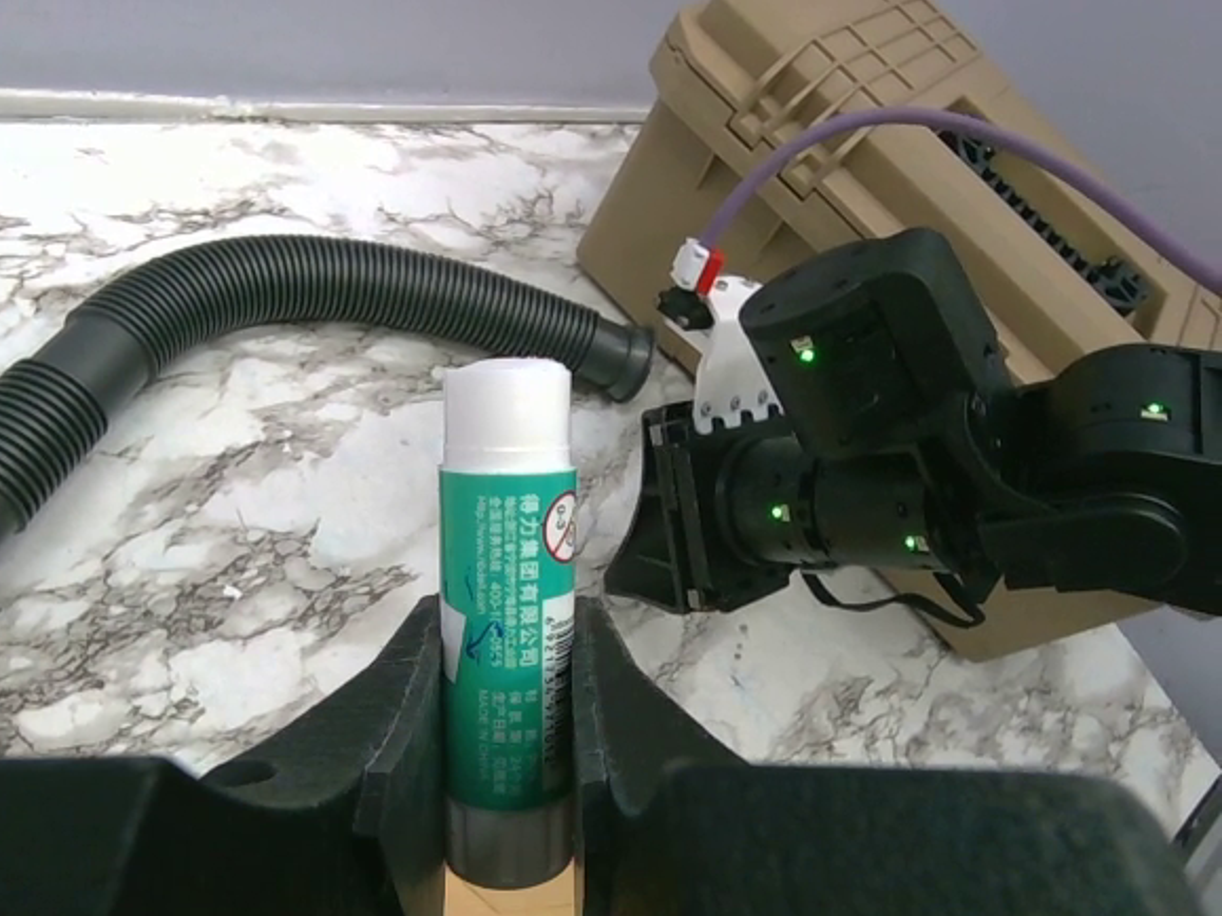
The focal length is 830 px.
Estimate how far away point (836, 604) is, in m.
0.54
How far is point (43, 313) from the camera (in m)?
0.41
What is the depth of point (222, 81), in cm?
53.5
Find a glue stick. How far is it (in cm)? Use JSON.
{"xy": [507, 480], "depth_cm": 10.9}
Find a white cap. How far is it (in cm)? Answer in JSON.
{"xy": [507, 406], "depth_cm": 10.9}
